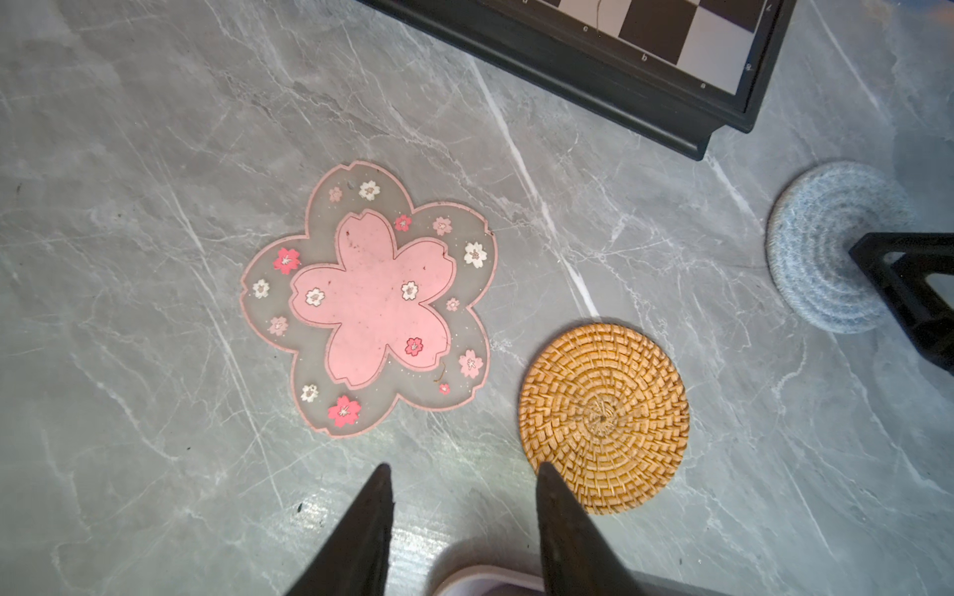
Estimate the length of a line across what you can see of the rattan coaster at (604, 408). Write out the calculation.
Real size ≈ 10.7 cm
Edges: (536, 361), (675, 469)
Apparent size = √((675 − 536)² + (469 − 361)²) = 176 px
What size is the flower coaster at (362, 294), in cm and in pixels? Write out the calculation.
Real size ≈ 15.1 cm
Edges: (317, 185), (447, 409)
Apparent size = √((447 − 317)² + (409 − 185)²) = 259 px
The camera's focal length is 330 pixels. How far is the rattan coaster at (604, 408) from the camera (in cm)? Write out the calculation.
Distance = focal length × real size / apparent size = 330 × 10.7 / 176 = 20.1 cm
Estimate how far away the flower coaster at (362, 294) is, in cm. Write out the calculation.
Distance = focal length × real size / apparent size = 330 × 15.1 / 259 = 19.2 cm
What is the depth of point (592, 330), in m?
0.209
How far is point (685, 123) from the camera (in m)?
0.203
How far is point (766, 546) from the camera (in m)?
0.214
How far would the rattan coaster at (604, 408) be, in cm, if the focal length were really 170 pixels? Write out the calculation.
Distance = focal length × real size / apparent size = 170 × 10.7 / 176 = 10.3 cm
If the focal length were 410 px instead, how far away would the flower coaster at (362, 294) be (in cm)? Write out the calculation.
Distance = focal length × real size / apparent size = 410 × 15.1 / 259 = 23.9 cm
